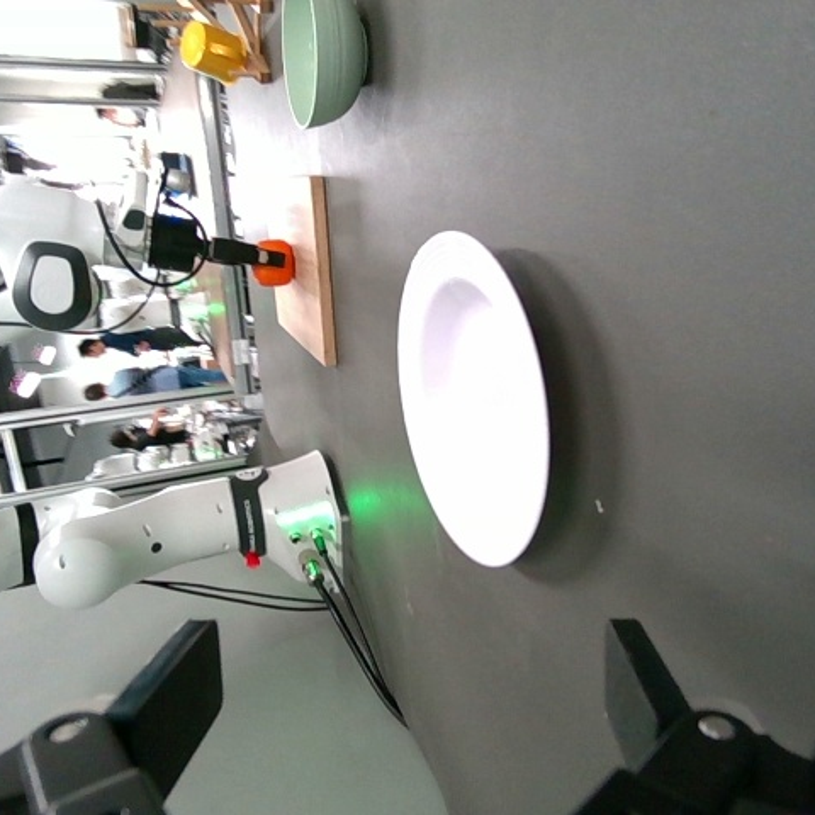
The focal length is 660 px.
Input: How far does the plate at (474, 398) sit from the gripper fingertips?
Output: 12.3 inches
